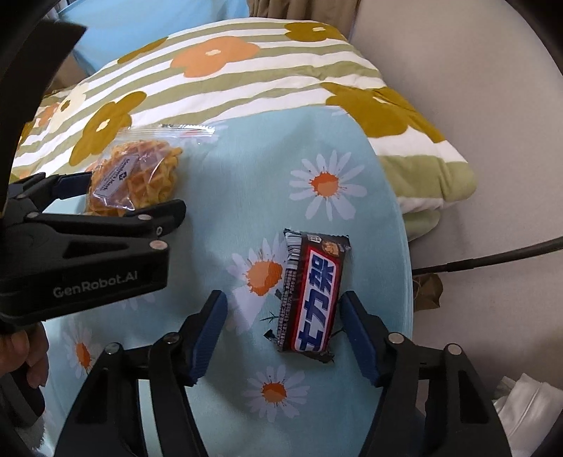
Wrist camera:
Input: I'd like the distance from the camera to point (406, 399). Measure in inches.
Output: 1.7 inches
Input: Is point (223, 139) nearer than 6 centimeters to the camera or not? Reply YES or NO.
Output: NO
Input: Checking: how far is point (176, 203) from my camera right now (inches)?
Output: 4.8 inches
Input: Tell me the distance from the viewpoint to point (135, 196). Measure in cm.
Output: 11.3 centimeters
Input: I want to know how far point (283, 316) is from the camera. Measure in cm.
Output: 10.7 centimeters
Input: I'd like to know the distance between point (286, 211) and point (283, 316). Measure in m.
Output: 0.066 meters
